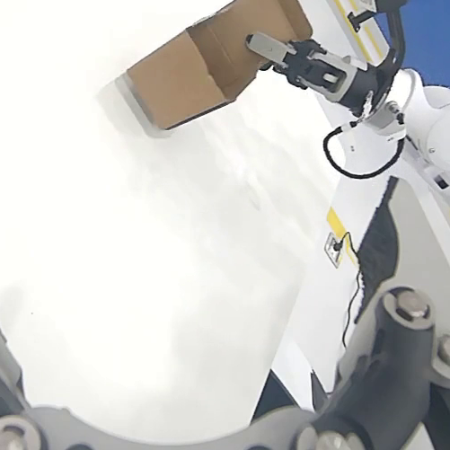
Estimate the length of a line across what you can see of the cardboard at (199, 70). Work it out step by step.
Actual size ~ 20.7 cm
Endpoints: (141, 107), (301, 8)
Size in the image = sqrt((301 - 141)**2 + (107 - 8)**2) = 188 px
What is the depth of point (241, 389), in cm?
48.6
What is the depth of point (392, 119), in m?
0.458
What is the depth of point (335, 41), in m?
2.785
